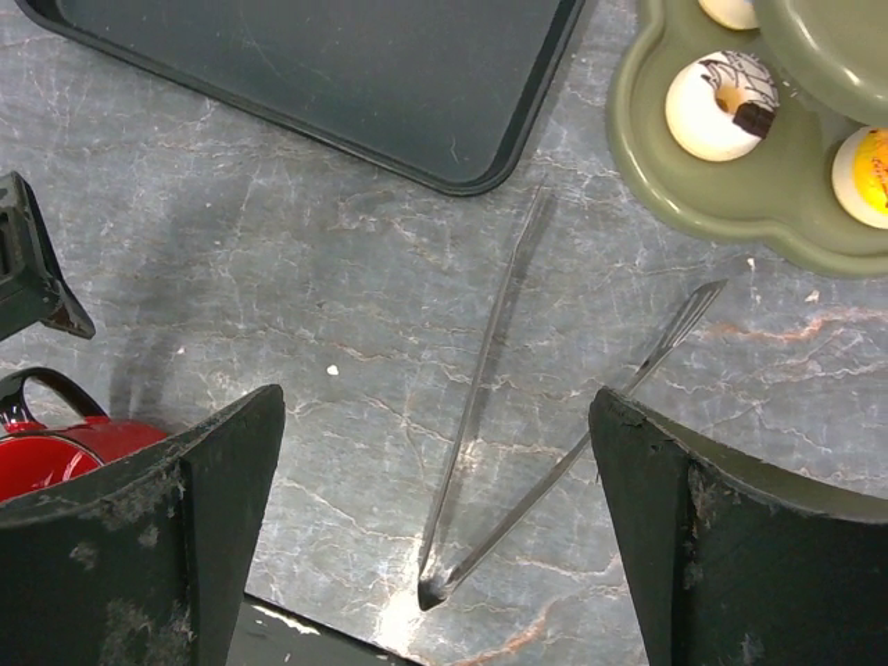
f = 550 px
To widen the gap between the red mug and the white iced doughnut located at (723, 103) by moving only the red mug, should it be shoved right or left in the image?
left
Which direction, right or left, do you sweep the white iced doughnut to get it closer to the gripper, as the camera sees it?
left
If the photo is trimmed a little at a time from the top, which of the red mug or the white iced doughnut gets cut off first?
the white iced doughnut
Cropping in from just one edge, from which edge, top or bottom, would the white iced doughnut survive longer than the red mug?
bottom
